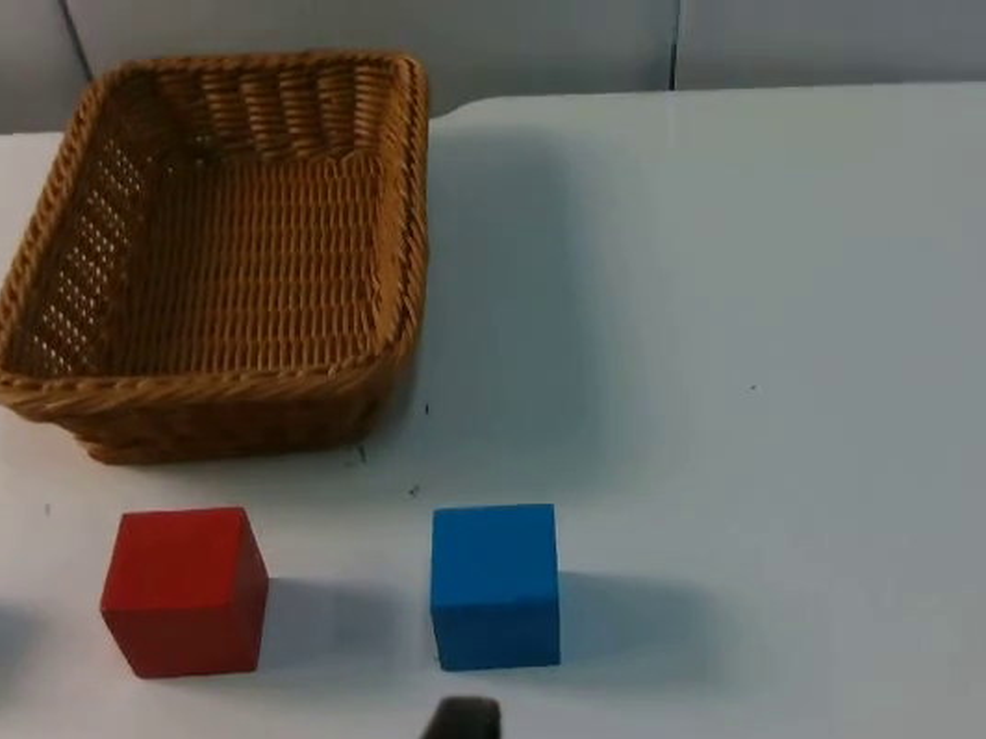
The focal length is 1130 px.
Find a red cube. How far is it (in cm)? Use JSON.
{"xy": [186, 593], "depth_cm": 43.7}
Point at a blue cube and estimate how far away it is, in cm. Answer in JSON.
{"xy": [493, 586], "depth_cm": 43.6}
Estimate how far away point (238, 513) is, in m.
0.463
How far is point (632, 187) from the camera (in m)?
0.691
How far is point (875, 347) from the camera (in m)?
0.591
